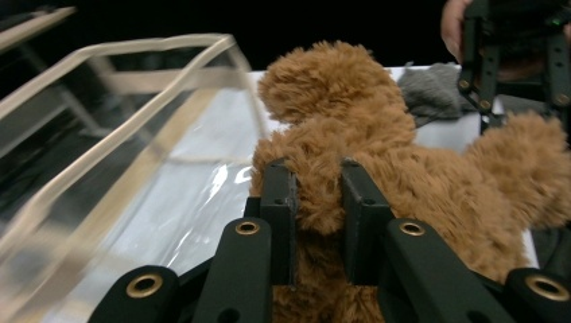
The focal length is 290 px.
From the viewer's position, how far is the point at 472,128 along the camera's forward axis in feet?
1.30

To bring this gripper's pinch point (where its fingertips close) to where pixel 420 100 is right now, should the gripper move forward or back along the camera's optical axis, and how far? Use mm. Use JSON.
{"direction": "forward", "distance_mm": 309}

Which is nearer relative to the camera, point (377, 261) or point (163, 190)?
point (377, 261)

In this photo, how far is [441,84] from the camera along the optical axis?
434mm

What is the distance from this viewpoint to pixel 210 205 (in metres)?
0.41

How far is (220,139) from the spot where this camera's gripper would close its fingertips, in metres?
0.40

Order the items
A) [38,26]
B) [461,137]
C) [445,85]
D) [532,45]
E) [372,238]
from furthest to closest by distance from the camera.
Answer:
[38,26], [445,85], [461,137], [532,45], [372,238]

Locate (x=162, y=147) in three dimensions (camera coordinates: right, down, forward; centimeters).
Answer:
(-21.5, -2.5, 50.8)

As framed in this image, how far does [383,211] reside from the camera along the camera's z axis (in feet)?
0.25

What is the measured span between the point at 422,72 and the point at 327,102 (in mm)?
356

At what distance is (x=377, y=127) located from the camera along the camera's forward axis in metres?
0.16

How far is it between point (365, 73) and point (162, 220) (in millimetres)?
344

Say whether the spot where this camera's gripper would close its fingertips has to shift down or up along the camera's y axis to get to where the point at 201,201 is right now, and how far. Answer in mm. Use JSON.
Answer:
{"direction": "down", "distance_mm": 48}

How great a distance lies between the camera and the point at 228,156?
45.8 cm

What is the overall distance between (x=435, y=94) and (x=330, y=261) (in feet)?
1.31

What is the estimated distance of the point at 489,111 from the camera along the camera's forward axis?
0.700ft

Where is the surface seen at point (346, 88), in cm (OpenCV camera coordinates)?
(3.6, -4.4, 17.4)

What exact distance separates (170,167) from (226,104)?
170 mm

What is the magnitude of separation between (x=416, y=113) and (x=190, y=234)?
35.5 centimetres

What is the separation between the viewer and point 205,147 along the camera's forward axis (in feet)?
1.61

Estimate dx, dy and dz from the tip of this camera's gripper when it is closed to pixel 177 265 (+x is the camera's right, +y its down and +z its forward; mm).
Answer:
(-141, 118, 238)

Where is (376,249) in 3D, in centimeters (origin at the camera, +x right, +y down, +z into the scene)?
(2.4, 2.3, 7.7)

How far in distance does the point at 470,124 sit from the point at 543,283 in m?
0.41

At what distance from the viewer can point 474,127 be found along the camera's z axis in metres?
0.40

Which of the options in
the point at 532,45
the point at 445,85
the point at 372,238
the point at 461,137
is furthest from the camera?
the point at 445,85

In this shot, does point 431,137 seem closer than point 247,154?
Yes

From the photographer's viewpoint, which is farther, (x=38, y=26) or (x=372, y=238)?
(x=38, y=26)
